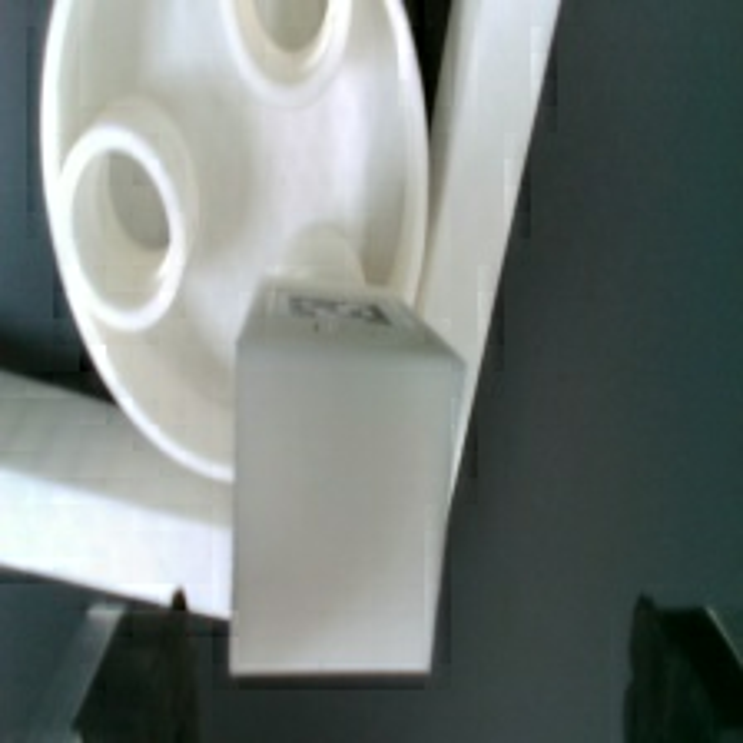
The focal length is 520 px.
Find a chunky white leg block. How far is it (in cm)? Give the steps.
Location: (349, 403)
Edge pixels: (238, 476), (450, 490)
Span in the image = √((450 − 238)² + (490 − 476)²) = 212 px
True span ≈ 3.5 cm
Depth = focal length × true span / span in the image = 520 × 3.5 / 212 = 8.6 cm
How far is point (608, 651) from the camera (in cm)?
24.2
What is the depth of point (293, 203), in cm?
17.1
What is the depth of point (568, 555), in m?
0.226
